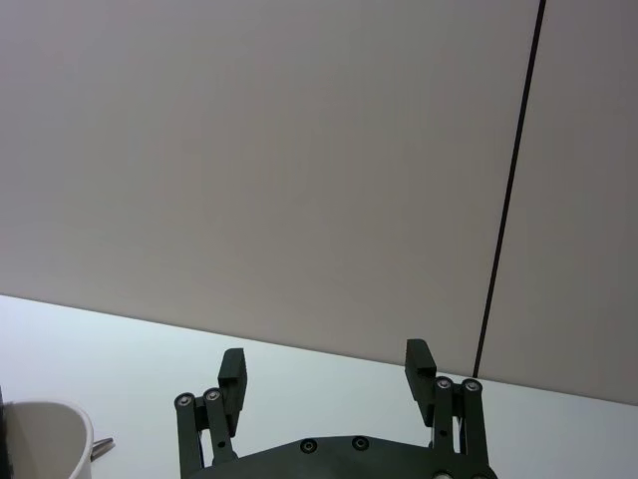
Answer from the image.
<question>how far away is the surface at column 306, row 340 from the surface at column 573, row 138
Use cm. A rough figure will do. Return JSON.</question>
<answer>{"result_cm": 31}</answer>
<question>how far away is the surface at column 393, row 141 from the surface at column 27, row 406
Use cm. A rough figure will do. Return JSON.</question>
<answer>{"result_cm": 30}</answer>
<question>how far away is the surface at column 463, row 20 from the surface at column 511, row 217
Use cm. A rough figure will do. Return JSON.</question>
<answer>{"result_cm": 15}</answer>
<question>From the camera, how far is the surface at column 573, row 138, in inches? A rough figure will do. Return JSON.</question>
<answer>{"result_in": 11}</answer>
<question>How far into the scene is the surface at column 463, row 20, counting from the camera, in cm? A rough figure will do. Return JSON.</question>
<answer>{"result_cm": 28}</answer>
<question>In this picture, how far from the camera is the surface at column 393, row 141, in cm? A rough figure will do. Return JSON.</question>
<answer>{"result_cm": 33}</answer>
